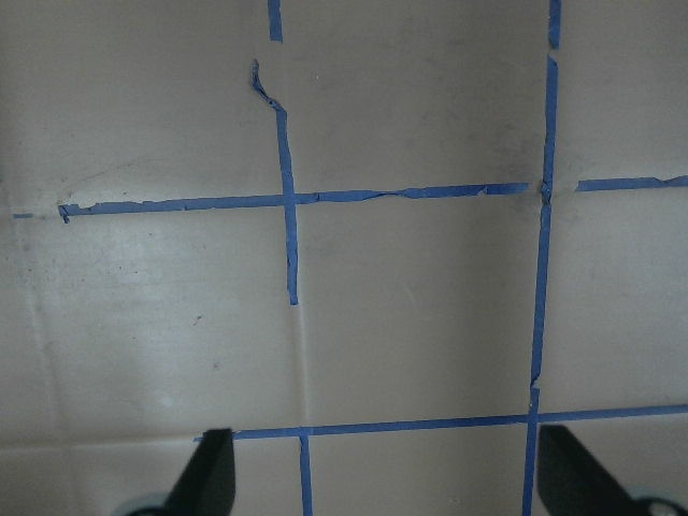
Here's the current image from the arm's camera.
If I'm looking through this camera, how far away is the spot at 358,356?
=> 48.9 centimetres.
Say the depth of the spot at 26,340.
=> 47.4 centimetres.
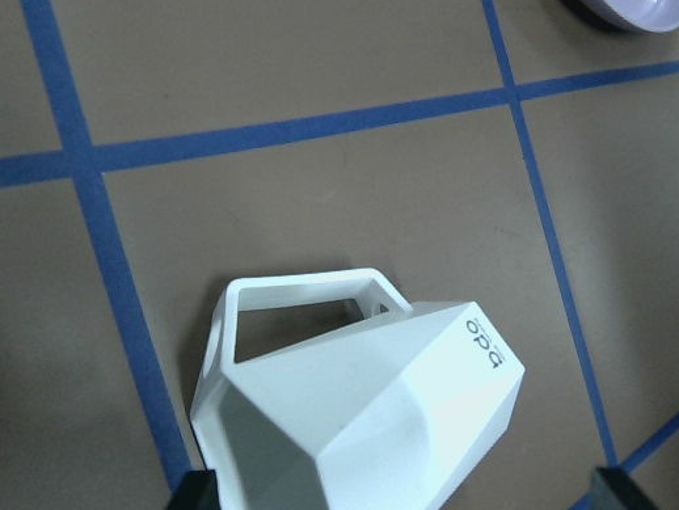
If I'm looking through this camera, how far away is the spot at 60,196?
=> 20.7 centimetres.
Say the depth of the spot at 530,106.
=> 35.3 centimetres.
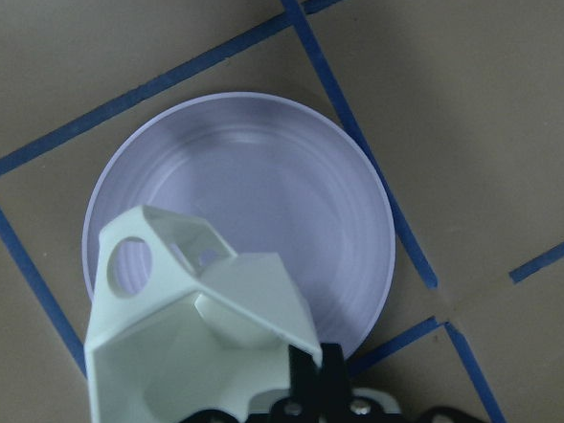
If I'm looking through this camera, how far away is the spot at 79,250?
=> 29.9 centimetres.
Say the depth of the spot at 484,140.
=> 31.5 centimetres.
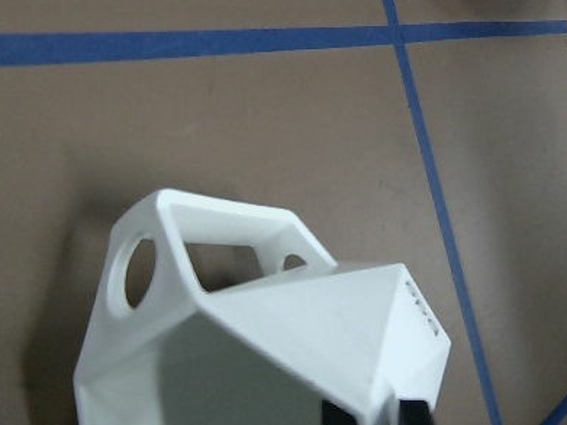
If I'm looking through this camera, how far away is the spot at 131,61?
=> 22.8 centimetres.
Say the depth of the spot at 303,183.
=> 27.7 centimetres.
